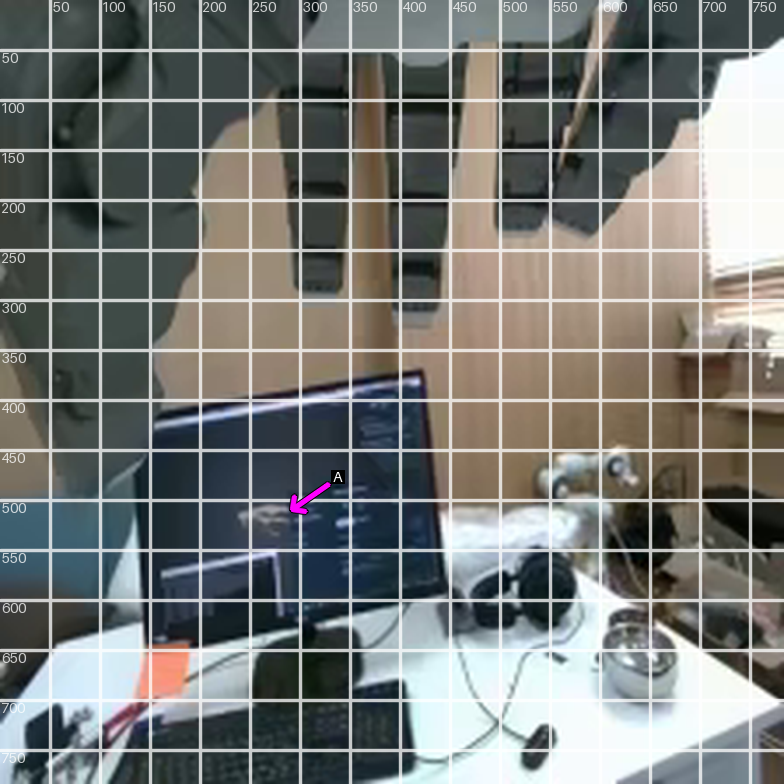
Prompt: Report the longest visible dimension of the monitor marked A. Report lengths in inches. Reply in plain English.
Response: The physical length of the monitor marked A comes to roughly 21.0 inches.

